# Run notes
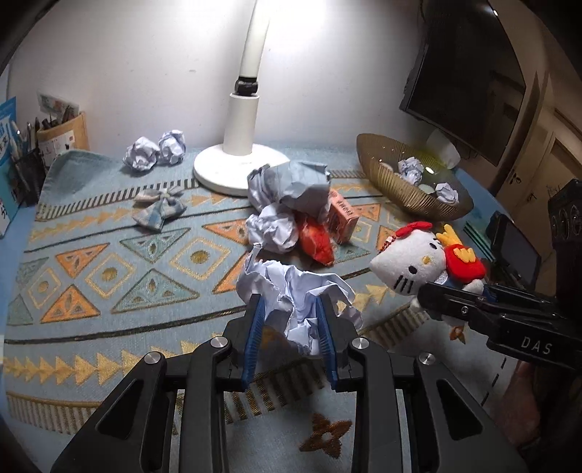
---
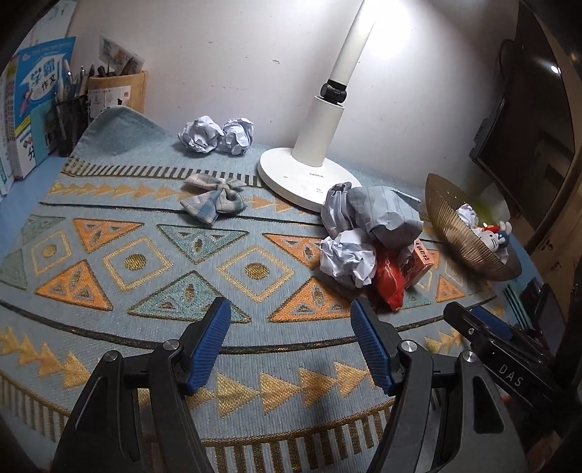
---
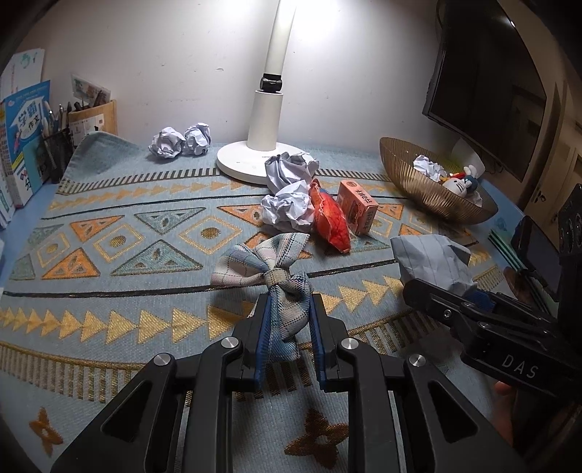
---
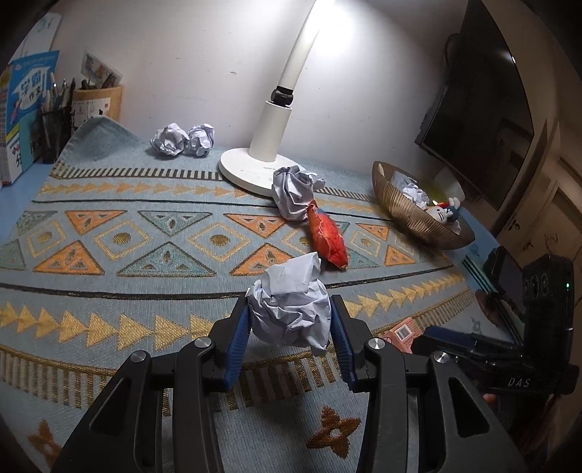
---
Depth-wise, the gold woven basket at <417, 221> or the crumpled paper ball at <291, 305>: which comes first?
The crumpled paper ball is closest.
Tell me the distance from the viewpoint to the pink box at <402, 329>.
Looks like 17.2 centimetres.
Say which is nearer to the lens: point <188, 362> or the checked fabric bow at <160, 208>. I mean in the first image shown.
Pretty sure it's point <188, 362>.
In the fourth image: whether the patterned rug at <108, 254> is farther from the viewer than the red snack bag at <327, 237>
no
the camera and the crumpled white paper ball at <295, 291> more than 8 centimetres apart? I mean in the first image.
yes
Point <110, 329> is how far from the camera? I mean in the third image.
It's roughly 11.5 centimetres from the lens.
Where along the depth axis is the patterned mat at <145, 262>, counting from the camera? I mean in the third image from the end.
I'd say 14.8 centimetres.
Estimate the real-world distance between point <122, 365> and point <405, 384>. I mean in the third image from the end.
Around 10.0 centimetres, point to point.
